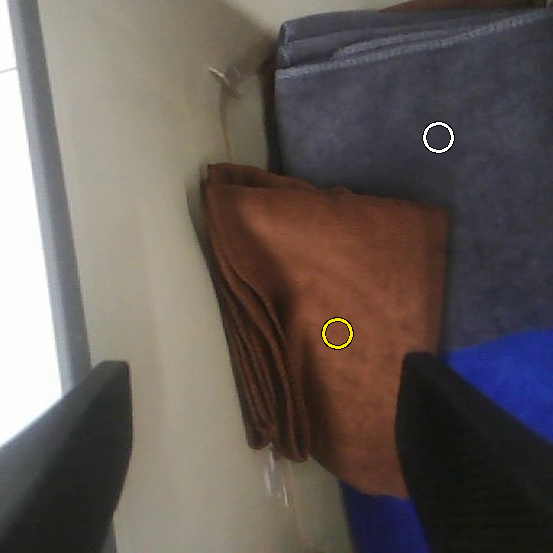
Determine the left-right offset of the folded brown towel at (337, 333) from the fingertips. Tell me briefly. Maybe 4.2 cm right.
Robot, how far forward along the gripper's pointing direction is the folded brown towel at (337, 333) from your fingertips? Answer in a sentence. That'd be 16.2 cm.
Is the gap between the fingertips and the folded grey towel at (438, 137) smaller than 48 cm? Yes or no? Yes
